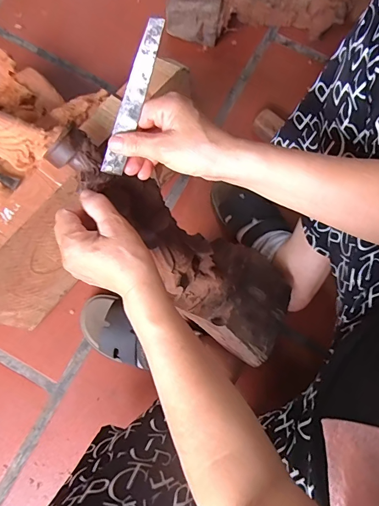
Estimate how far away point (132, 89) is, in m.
0.340
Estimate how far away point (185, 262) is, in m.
0.424
